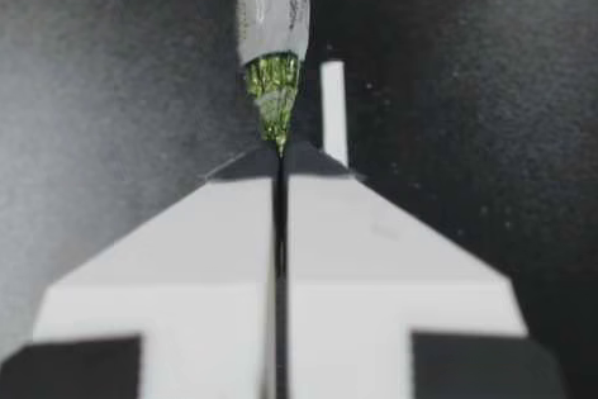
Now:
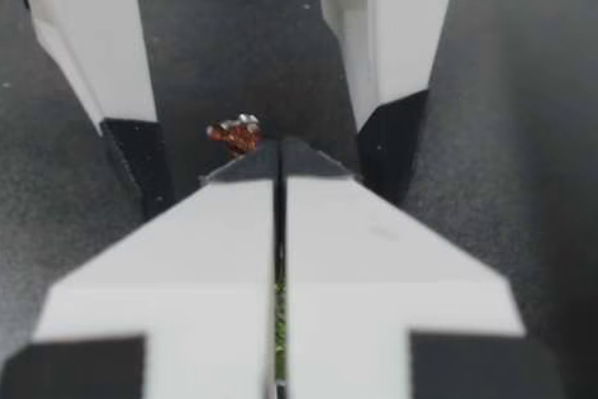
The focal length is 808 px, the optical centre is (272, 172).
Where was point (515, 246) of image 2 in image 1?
[593, 47]
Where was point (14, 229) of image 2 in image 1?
[92, 22]
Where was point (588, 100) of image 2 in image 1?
out of view
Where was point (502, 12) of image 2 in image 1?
out of view
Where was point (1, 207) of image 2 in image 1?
out of view
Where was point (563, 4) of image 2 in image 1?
out of view
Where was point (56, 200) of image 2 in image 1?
out of view
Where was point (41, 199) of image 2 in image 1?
out of view
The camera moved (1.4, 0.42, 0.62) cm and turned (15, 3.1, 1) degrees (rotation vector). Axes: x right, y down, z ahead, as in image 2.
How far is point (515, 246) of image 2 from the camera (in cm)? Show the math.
In image 1: (593, 47)
Lens distortion: small
With the camera's turn undone = (593, 47) rotated by (-15, -3.1, -1) degrees = (541, 255)
Disparity in x = 541 - 515 = 26 px
Pixels from centre = 541 - 272 = 269 px
Depth = (focal length * move right - pixels from centre * move ahead) / disparity = (808 * 1.4 - 269 * 0.62) / 26 = (1131.2 - 166.78) / 26 = 964.42 / 26 = 37.1 cm
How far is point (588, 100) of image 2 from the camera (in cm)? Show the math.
In image 1: out of view, so can't triangulate
Estimated depth ~ 39.8 cm
